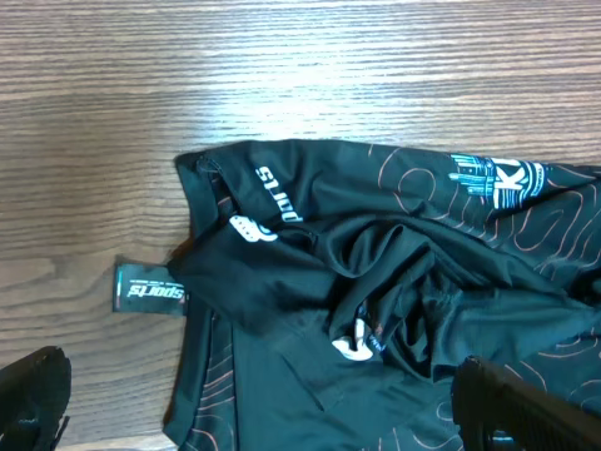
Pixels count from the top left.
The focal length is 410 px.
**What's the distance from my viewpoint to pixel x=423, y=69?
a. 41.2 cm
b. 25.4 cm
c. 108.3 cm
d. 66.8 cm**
b

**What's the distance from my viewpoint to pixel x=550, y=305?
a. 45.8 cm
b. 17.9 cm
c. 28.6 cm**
c

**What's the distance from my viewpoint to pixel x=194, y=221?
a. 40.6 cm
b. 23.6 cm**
b

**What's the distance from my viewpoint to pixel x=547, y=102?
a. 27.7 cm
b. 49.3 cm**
a

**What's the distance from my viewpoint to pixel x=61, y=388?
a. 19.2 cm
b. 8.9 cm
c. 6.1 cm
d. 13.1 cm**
b

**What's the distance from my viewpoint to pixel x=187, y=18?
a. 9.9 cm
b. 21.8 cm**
b

